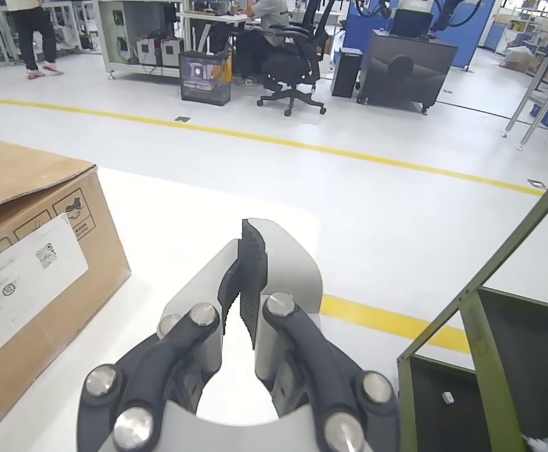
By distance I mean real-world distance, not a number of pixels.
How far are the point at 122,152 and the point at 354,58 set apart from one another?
248.5cm

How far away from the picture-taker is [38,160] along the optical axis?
24.6cm

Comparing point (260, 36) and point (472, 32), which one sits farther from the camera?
point (472, 32)

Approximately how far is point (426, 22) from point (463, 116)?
1069mm

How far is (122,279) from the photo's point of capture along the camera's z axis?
13.48 inches

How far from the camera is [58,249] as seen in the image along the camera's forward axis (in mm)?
234

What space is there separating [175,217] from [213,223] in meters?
0.068

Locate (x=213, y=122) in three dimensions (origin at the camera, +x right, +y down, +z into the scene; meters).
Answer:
(-0.530, -0.883, 2.399)

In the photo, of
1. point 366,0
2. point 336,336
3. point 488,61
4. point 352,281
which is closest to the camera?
point 336,336

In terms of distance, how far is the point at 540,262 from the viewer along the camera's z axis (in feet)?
4.799

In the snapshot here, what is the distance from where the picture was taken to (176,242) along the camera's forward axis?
1.386 feet

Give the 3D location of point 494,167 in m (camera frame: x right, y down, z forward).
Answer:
(1.726, -0.455, 2.285)

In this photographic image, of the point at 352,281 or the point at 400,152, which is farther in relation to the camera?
the point at 400,152

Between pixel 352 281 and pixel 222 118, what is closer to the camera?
pixel 352 281

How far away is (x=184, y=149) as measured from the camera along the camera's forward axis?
6.532 feet

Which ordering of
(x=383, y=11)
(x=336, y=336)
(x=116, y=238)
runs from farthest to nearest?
(x=383, y=11) → (x=336, y=336) → (x=116, y=238)

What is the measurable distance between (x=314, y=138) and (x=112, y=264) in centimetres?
220.4

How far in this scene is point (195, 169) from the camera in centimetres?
179.7

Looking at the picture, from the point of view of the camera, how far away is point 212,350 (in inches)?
3.22

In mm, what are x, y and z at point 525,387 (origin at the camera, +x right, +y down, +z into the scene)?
(457, 290, 491)

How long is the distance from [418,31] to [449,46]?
0.337 meters

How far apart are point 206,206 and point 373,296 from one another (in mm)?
920

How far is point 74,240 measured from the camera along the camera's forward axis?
9.84 inches
